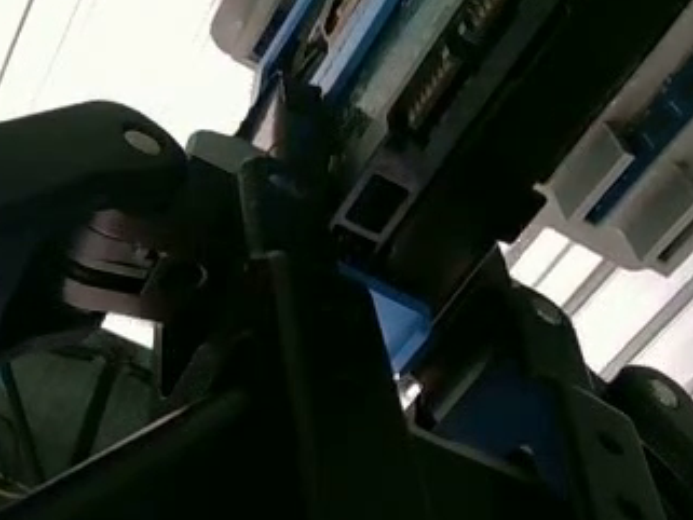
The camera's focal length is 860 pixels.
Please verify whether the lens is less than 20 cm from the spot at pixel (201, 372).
yes
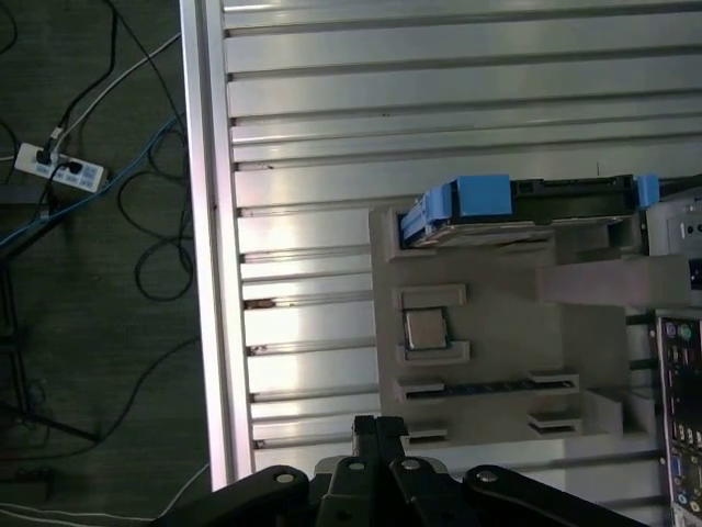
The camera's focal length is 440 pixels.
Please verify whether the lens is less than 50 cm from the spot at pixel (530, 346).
yes
